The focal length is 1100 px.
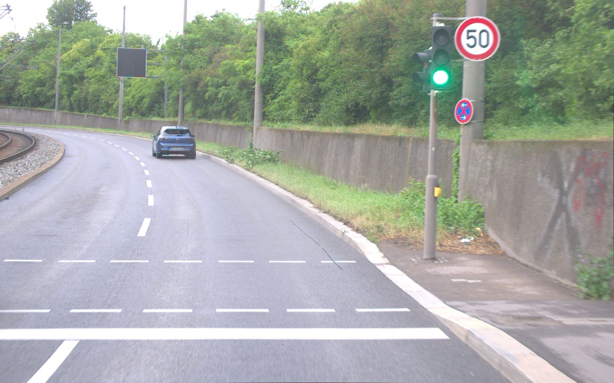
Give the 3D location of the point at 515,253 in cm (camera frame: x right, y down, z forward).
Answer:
(291, 92, 1518)

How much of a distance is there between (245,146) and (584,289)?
3713 centimetres

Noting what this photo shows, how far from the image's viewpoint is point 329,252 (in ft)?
52.4

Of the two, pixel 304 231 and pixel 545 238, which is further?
pixel 304 231

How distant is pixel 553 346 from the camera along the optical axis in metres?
8.43

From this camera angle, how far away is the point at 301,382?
7.61 metres

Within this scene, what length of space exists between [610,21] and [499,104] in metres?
6.33

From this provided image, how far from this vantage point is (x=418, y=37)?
23.9 m

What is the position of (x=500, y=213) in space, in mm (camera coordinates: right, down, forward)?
(2926, 380, 16401)

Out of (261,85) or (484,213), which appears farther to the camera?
(261,85)

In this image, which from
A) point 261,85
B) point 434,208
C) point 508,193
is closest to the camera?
point 508,193

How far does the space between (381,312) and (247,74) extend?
4110 cm

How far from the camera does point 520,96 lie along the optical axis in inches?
810

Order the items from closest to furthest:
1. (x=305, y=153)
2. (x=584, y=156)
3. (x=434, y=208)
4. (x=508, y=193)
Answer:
(x=584, y=156), (x=508, y=193), (x=434, y=208), (x=305, y=153)

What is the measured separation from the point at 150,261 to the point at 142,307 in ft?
12.7

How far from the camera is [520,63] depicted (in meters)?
22.0

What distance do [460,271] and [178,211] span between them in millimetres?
9596

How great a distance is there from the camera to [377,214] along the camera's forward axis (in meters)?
19.2

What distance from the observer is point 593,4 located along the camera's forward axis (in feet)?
53.6

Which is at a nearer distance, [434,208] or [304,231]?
[434,208]

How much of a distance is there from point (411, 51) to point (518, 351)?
16.4 meters

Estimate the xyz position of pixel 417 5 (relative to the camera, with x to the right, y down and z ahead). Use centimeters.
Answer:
(245, -395, 2385)

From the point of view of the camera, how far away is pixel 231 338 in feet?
30.1
